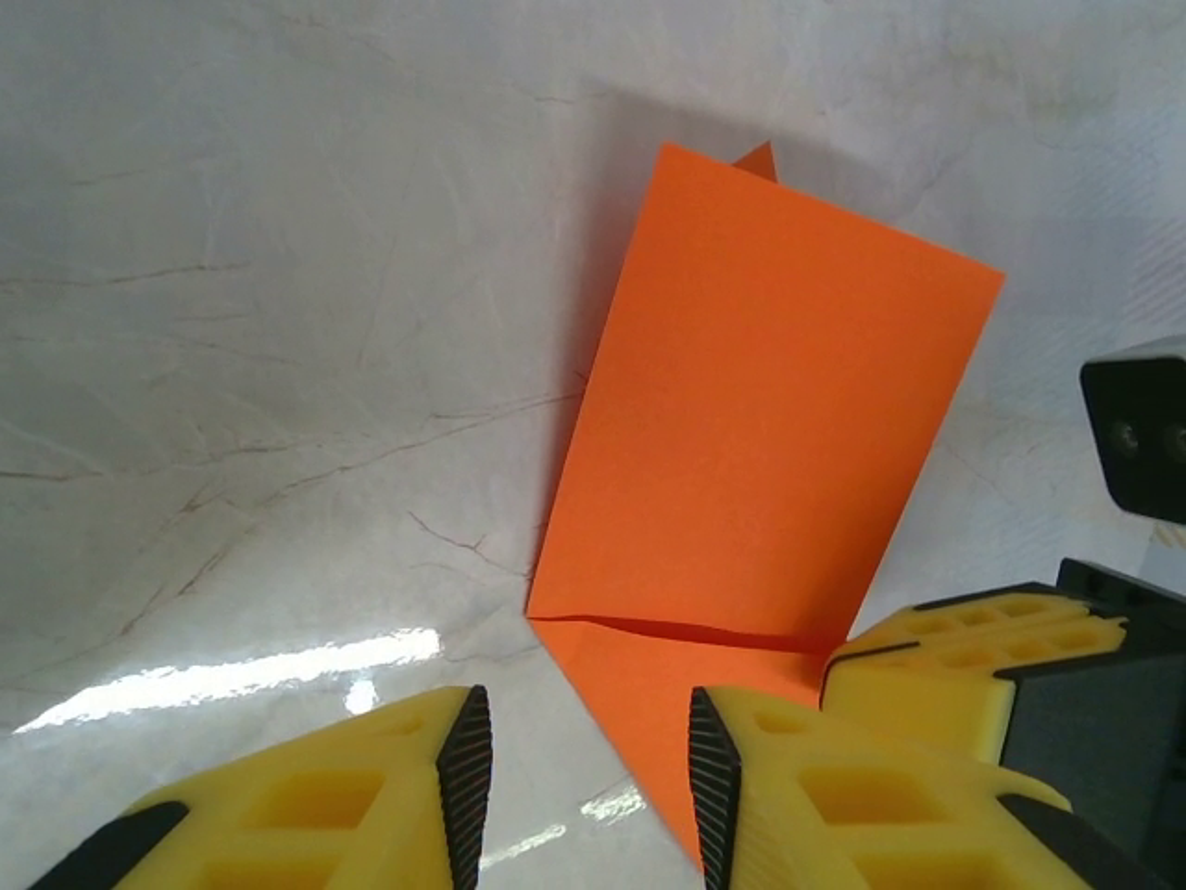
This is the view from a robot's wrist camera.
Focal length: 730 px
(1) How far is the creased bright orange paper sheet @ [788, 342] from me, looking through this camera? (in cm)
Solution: 14.8
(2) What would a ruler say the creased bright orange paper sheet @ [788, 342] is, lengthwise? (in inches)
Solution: 4.9
